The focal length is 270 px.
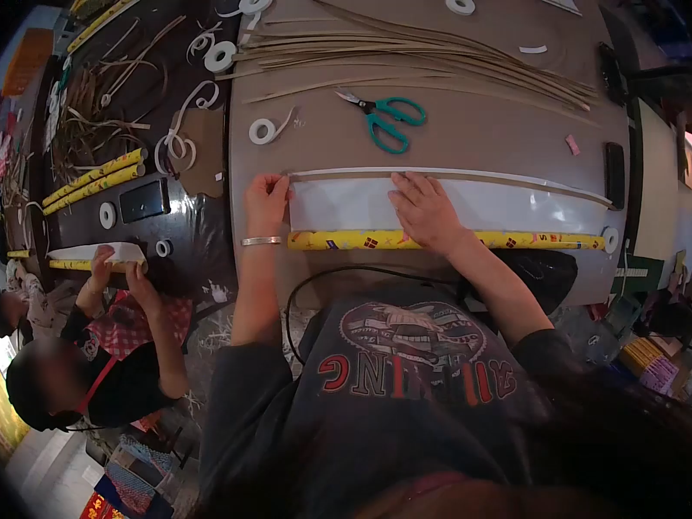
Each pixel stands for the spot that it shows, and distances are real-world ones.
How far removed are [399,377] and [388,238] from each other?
0.869 ft

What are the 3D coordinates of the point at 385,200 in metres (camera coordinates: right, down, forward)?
(0.065, -0.099, 0.435)

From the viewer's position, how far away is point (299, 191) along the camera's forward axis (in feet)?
1.468

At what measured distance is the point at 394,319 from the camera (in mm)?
293

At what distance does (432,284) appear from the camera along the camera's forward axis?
45.9cm

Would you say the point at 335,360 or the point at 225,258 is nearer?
the point at 335,360

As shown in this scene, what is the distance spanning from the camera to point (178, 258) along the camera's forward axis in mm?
503

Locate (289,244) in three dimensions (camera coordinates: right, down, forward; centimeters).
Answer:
(-9.6, -2.5, 44.8)

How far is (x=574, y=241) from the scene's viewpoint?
15.95 inches

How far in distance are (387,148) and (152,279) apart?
0.720m

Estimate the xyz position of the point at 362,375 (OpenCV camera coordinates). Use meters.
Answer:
(0.014, 0.098, 0.209)

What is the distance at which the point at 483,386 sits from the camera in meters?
0.192

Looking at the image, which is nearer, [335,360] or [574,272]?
[335,360]

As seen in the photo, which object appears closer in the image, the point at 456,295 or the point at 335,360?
the point at 335,360

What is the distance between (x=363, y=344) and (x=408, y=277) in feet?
0.806

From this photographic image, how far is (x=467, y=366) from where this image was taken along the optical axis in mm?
213

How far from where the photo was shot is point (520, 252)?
0.425m

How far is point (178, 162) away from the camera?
0.434m

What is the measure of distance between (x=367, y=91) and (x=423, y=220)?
0.781 ft

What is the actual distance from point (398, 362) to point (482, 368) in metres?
0.079

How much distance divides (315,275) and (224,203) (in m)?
0.224
